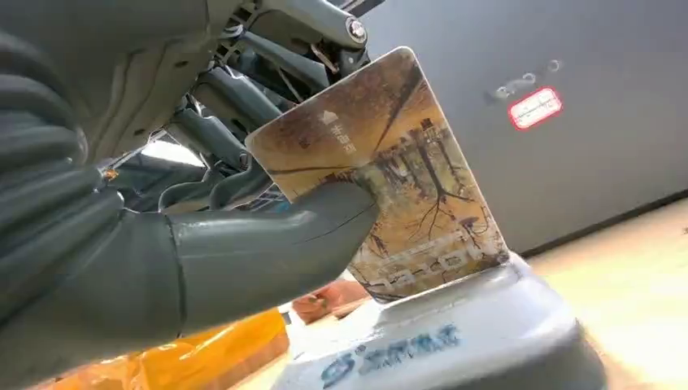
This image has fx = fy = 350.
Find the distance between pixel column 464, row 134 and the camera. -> ~11.1 inches
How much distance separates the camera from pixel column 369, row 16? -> ~11.8 inches
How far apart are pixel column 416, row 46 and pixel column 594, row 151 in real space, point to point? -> ~6.2 inches
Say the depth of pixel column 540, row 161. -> ~10.4 inches
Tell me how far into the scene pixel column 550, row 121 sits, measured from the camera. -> ~10.3 inches
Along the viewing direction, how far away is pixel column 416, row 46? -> ~11.4 inches
